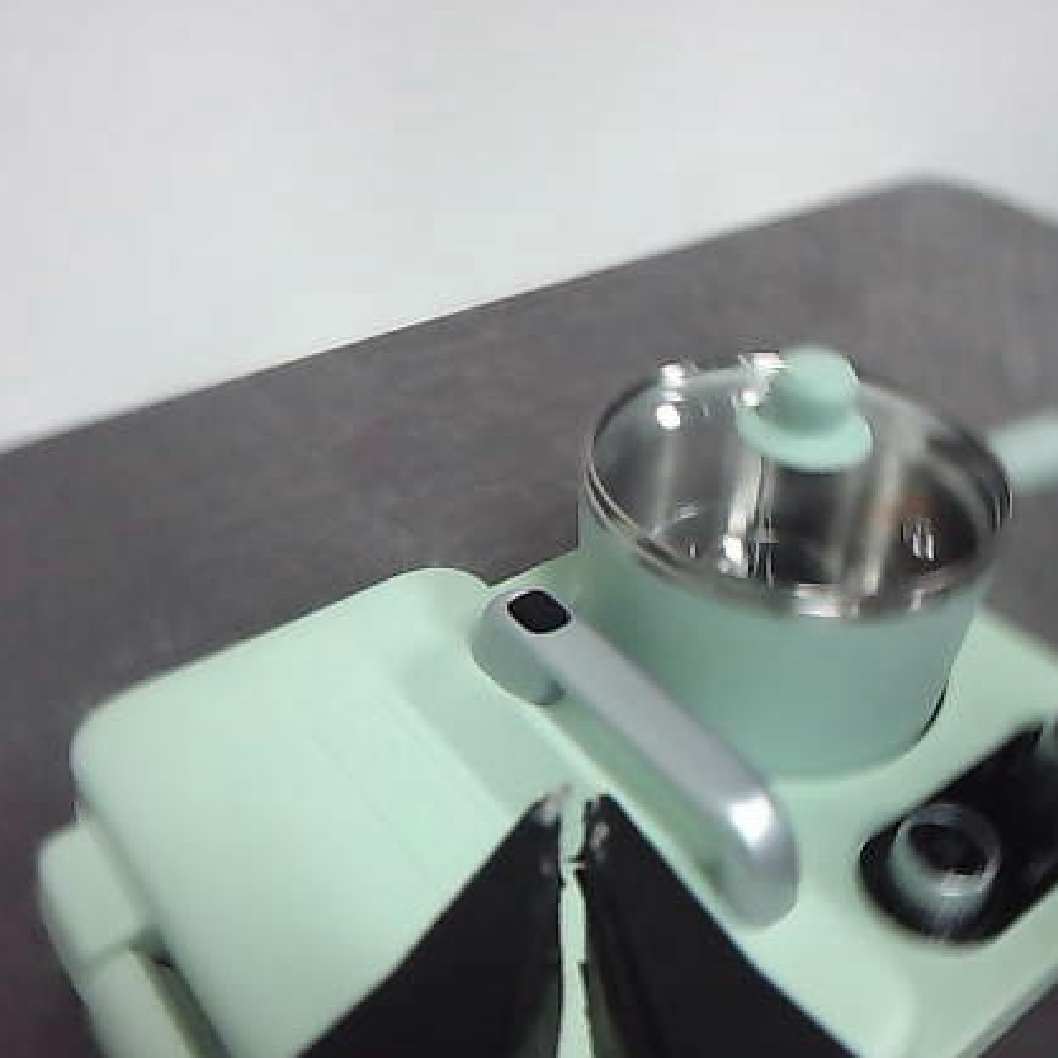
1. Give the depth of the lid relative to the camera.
47.4 cm.
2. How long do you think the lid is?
15.3 cm.
